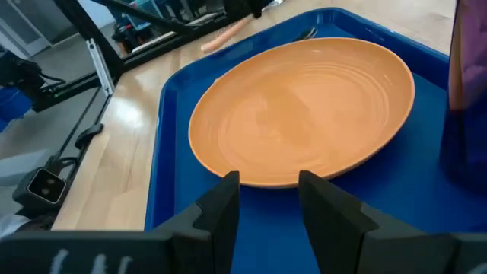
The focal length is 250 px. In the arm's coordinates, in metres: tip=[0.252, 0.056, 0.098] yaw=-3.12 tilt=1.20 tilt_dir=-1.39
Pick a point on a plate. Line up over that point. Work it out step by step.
Plate: pixel (303, 110)
Going straight down, the gripper lands at: (315, 265)
Error right in the image ≈ 0.019 m (measured in the arm's xy plane; from this camera angle, the point appears left of the landing spot)
Error up in the image ≈ 0.162 m
Image right, in the arm's axes = (cos(yaw), sin(yaw)) = (cos(-3.12), sin(-3.12)) = (-1.000, -0.022)
Image up, in the arm's axes = (-sin(yaw), cos(yaw)) = (0.022, -1.000)
Move = error right × image right + error up × image up = 0.019 × (-1.000, -0.022) + 0.162 × (0.022, -1.000) = (-0.015, -0.162) m
Target = tip + move = (0.252, 0.056) + (-0.015, -0.162) = (0.237, -0.106) m
Length of the move = √((-0.015)² + (-0.162)²) = 0.163 m
Lined up before moving (within 0.02 m)? 0.163 ≥ 0.02, so no
